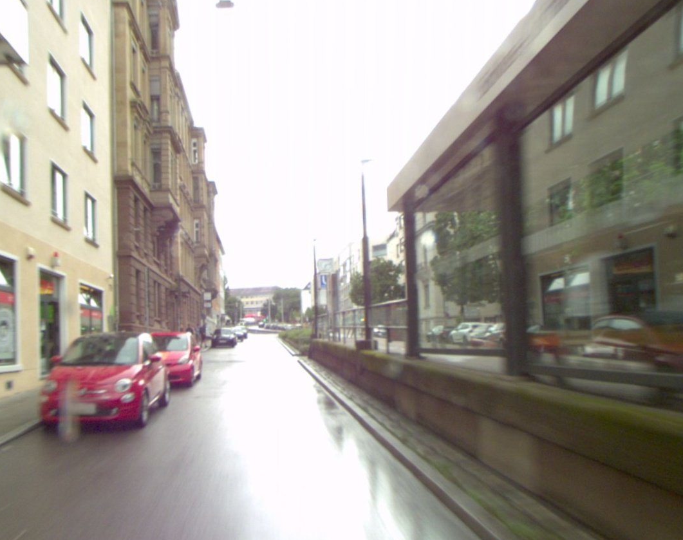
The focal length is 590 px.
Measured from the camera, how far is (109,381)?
331 inches

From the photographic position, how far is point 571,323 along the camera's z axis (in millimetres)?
4541

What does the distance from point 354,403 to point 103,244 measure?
42.0 ft

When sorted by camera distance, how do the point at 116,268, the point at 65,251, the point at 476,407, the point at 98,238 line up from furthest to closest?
the point at 116,268
the point at 98,238
the point at 65,251
the point at 476,407

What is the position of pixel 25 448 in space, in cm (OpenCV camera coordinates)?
(-454, 253, 757)

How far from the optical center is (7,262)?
12.0 metres

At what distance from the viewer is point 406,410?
8.71 m

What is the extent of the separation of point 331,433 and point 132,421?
9.87 ft

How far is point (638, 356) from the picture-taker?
154 inches

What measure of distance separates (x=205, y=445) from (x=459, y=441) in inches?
140

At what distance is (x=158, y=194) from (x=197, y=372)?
16.7 m

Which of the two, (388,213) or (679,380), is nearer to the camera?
(679,380)

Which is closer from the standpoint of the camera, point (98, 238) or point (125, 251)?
point (98, 238)

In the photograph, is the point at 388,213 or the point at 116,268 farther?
the point at 116,268

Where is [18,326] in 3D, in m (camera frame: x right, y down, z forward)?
(-7.43, 1.27, 12.38)

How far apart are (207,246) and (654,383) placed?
48551mm

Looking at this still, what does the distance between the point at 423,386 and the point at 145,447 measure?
12.8 ft

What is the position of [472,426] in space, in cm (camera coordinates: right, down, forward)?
(117, 148, 561)

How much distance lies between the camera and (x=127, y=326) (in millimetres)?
23921

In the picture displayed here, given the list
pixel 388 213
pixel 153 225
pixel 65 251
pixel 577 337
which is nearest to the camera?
pixel 577 337

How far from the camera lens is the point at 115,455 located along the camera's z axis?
7319mm

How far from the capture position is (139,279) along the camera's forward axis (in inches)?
1038

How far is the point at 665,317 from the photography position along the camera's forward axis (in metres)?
3.81
